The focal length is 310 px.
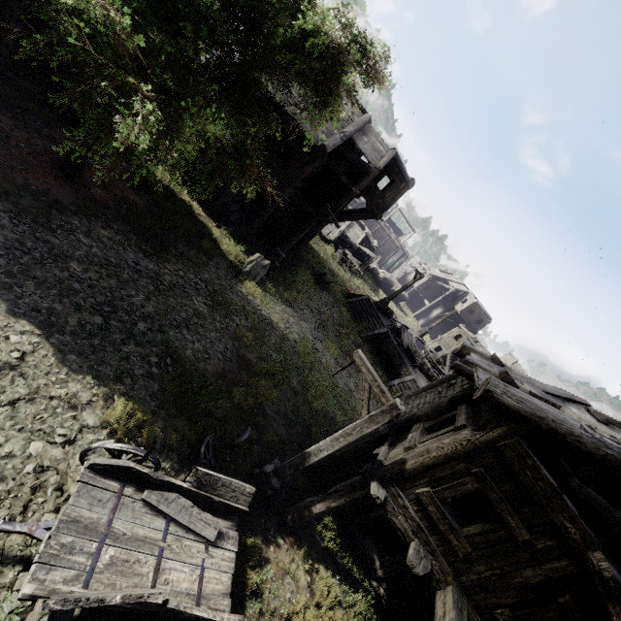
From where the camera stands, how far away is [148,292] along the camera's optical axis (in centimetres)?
946

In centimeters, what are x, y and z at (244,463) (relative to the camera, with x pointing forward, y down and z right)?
(805, 396, -172)

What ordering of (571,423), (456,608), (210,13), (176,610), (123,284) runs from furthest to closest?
(123,284), (210,13), (456,608), (571,423), (176,610)

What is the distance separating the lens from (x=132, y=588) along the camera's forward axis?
4152 mm

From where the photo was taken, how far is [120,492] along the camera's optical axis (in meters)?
4.68

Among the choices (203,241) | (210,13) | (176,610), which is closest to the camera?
(176,610)

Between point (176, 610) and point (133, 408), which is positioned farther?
point (133, 408)

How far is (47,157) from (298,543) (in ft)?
45.1

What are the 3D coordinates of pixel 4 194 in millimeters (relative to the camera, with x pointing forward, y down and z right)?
(7637, -2852, -7529)

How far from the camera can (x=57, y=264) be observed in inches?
299

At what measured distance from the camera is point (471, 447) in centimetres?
601

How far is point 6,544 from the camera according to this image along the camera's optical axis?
161 inches

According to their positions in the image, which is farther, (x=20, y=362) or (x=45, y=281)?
(x=45, y=281)

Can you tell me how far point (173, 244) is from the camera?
12328 mm

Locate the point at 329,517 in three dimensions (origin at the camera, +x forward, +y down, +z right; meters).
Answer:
(9.23, 6.16, 0.56)

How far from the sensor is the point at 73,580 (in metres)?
3.74

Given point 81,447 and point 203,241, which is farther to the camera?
point 203,241

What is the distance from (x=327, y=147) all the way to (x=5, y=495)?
15437mm

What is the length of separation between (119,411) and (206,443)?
74.5 inches

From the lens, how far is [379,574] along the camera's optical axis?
9.18 meters

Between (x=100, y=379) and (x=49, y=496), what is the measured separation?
89.1 inches

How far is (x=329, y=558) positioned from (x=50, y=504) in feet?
22.2

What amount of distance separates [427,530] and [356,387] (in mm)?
11651
